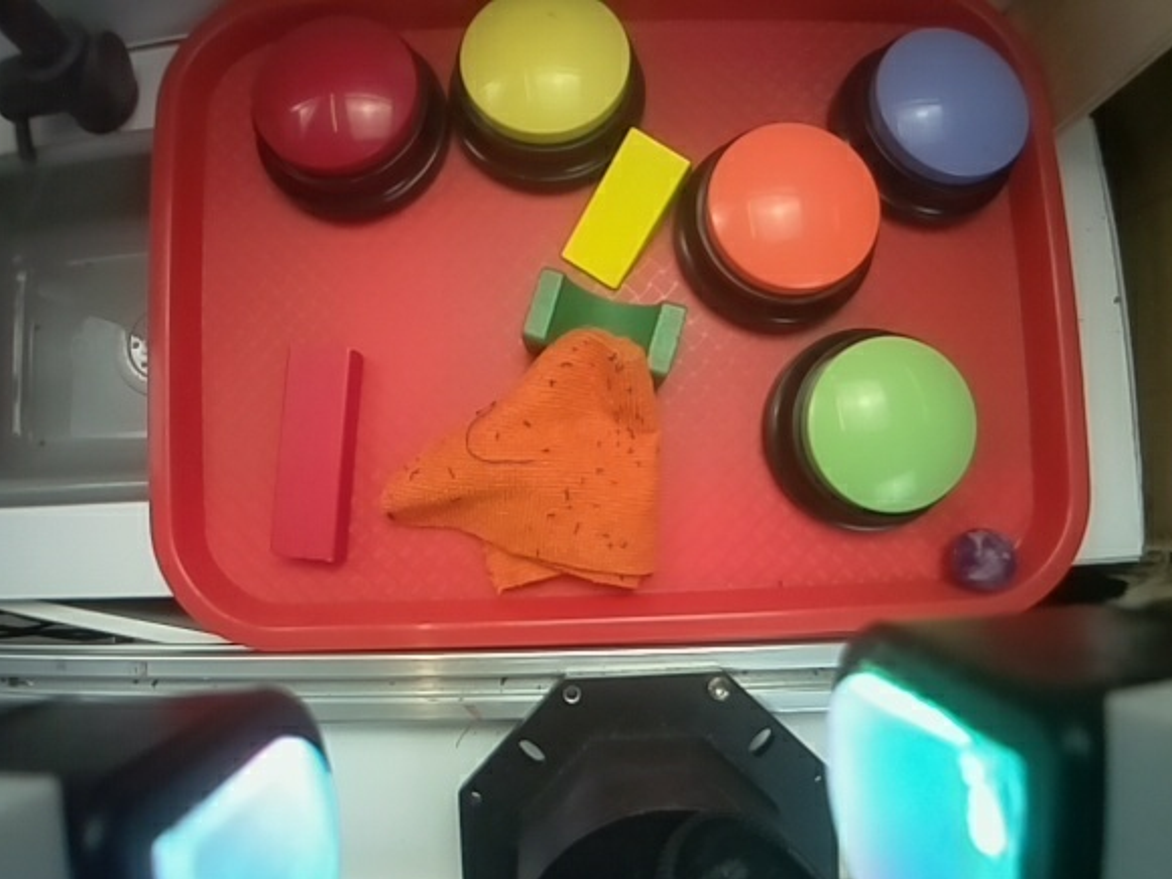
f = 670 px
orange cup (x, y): no orange cup in this image
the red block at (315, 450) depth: 11 inches
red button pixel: (341, 99)
